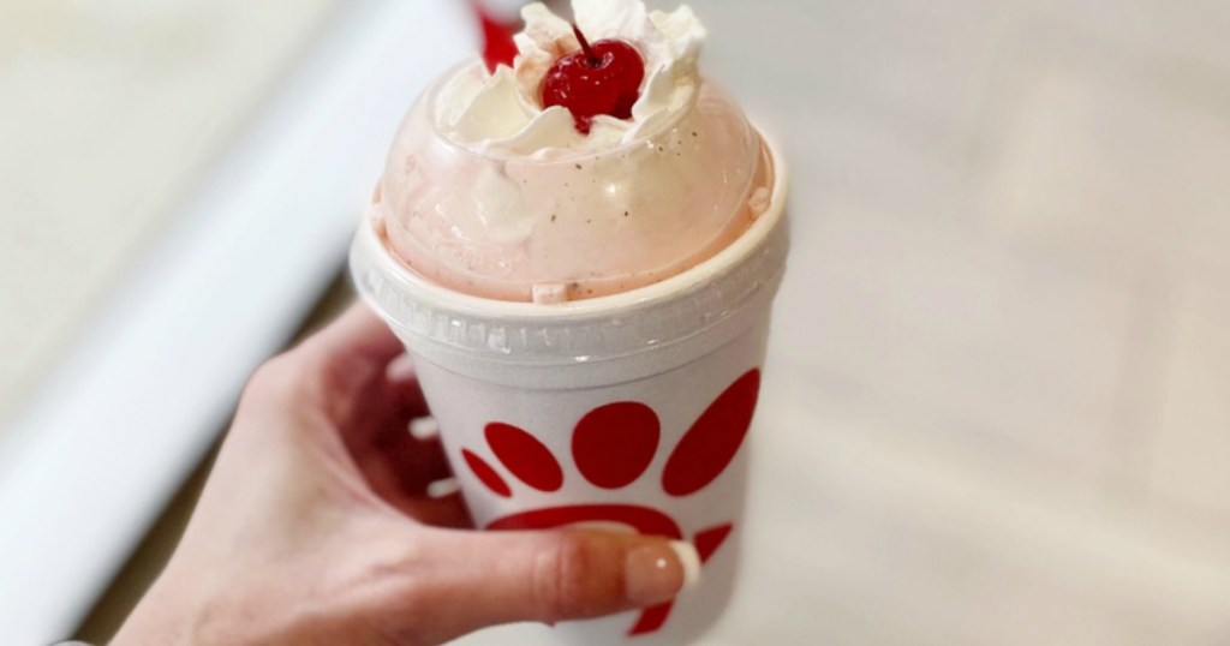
Check whether the red cherry located at (596, 81) measures more than 2 inches from side to side. no
